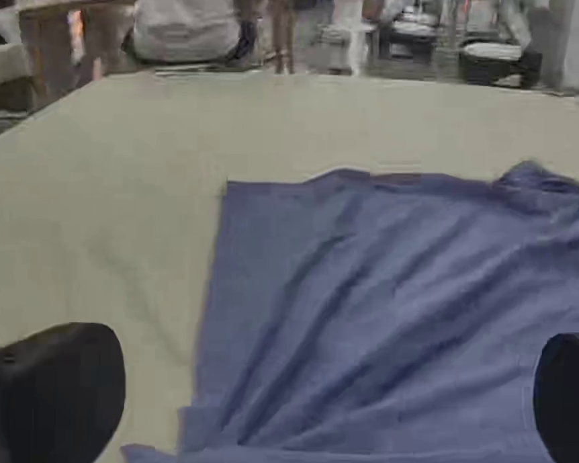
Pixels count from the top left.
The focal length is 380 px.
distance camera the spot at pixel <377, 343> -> Around 32.9 centimeters.
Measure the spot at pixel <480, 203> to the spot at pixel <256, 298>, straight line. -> Around 34.4 centimeters.
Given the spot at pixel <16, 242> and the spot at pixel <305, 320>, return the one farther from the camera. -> The spot at pixel <16, 242>.
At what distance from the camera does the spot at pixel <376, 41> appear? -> Around 336.8 centimeters.
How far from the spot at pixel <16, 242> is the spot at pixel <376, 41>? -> Around 368.5 centimeters.
